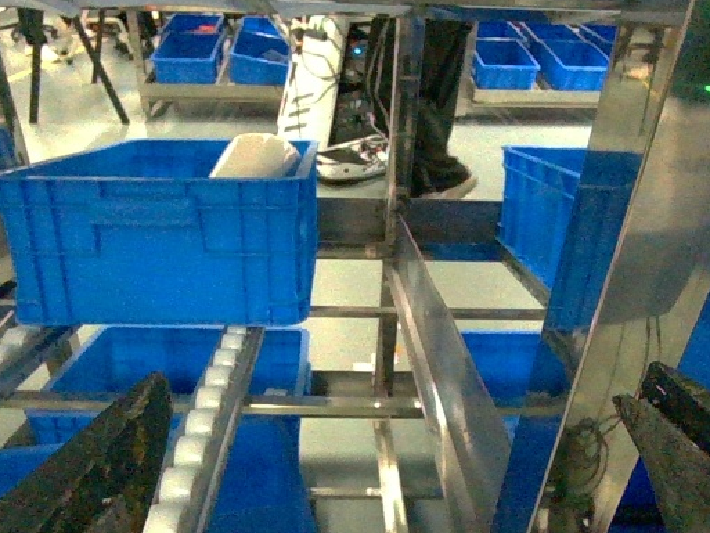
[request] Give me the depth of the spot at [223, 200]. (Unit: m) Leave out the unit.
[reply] 0.557
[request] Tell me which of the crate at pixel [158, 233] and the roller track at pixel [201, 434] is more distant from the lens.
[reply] crate
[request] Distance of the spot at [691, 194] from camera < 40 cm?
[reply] yep
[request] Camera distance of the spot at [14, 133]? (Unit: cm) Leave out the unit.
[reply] 90.5
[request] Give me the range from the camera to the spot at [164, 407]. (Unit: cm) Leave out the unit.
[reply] 9.7
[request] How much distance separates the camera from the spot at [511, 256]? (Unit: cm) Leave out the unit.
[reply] 91.1
